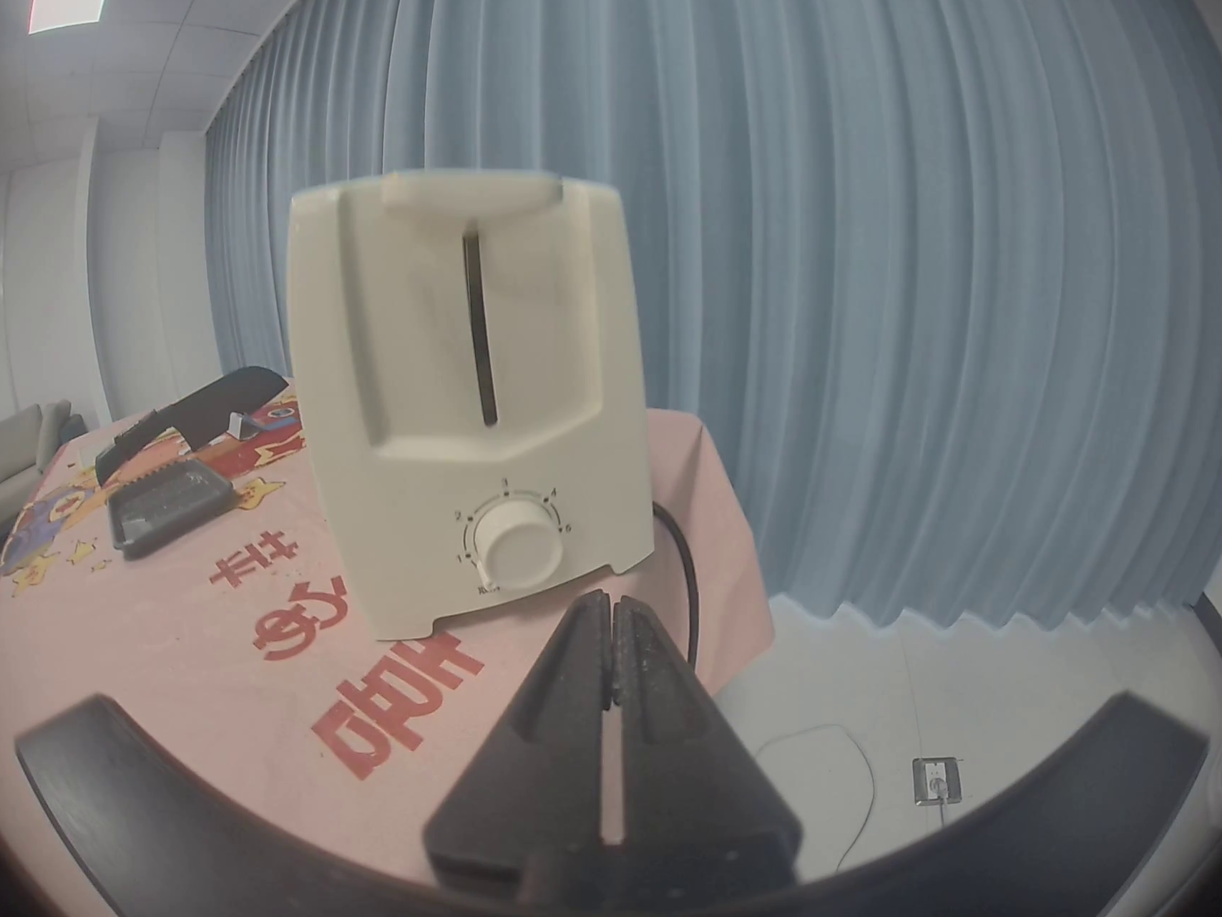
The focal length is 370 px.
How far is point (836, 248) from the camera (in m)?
0.660
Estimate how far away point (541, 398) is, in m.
0.124
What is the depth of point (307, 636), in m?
0.113
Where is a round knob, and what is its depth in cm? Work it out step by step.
Location: (521, 544)
Opposite edges: (470, 545), (561, 539)
Span in pixels = sqrt((561 - 470)^2 + (545 - 539)^2) = 91 px
Actual span ≈ 3.1 cm
Depth = focal length * actual span / span in pixels = 370 * 3.1 / 91 = 12.6 cm
